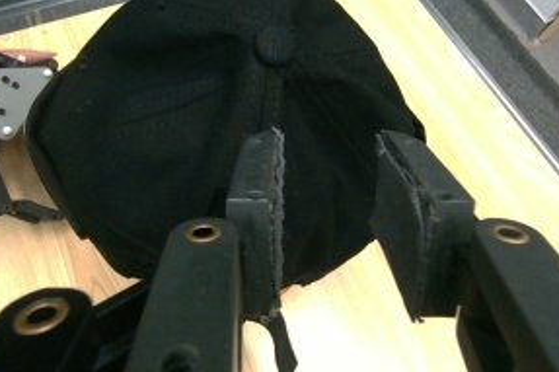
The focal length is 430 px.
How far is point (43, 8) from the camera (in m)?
1.192
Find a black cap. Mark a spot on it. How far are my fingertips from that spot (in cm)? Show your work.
Where the fingertips would meet: at (326, 162), depth ≈ 11.2 cm
Black cap: at (232, 55), depth ≈ 16.9 cm
Forward = object depth - fingertip depth = 16.9 - 11.2 = 5.7 cm
Right of the fingertips ≈ -3.3 cm
Down from the fingertips ≈ -3.9 cm
Distance = √(forward² + right² + down²) = √(5.7² + (-3.3)² + (-3.9)²) = 7.7 cm
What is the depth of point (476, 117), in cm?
48.5
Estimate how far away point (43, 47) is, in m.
0.440
